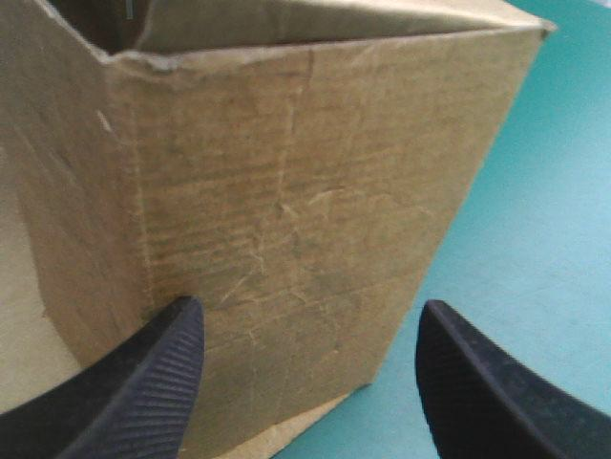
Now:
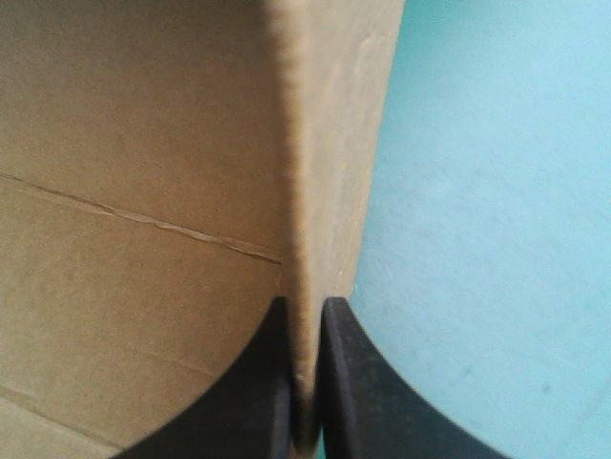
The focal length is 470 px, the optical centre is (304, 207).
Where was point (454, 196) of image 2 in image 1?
[519, 288]
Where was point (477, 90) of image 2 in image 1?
[541, 203]
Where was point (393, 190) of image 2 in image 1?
[459, 271]
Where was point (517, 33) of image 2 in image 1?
[577, 166]
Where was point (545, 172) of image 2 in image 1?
[608, 283]
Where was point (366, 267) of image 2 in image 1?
hidden
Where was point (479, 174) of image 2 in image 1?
[544, 273]
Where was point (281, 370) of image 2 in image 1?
on the gripper
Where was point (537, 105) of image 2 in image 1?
[597, 225]
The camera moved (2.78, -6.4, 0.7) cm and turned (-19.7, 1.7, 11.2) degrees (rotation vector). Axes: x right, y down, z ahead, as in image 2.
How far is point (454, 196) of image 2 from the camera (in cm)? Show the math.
Same point in image 1: (519, 288)
Lens distortion: small
Without the rotation = (519, 288) rotated by (19.7, -1.7, -11.2) degrees = (501, 83)
Parallax in y = 83 − 196 = -113 px
Pixels from centre = 83 − 207 = -124 px
Depth = (focal length × move down − pixels from centre × move ahead) / parallax = (470 × (-6.4) − (-124) × 0.7) / (-113) = (-3008 − (-86.8)) / (-113) = -2921.2 / (-113) = 25.9 cm
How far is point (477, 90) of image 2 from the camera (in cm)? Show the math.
Same point in image 1: (541, 203)
Lens distortion: small
Without the rotation = (541, 203) rotated by (19.7, -1.7, -11.2) degrees = (520, -13)
Parallax in y = -13 − 90 = -103 px
Pixels from centre = -13 − 207 = -220 px
Depth = (focal length × move down − pixels from centre × move ahead) / parallax = (470 × (-6.4) − (-220) × 0.7) / (-103) = (-3008 − (-154)) / (-103) = -2854 / (-103) = 27.7 cm
